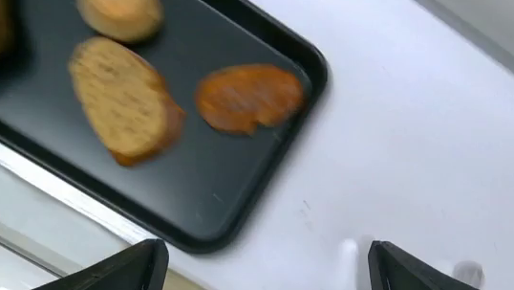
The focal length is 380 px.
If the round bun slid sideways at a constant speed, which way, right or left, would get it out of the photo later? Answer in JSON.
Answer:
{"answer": "right"}
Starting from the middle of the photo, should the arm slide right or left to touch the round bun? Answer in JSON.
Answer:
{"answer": "left"}
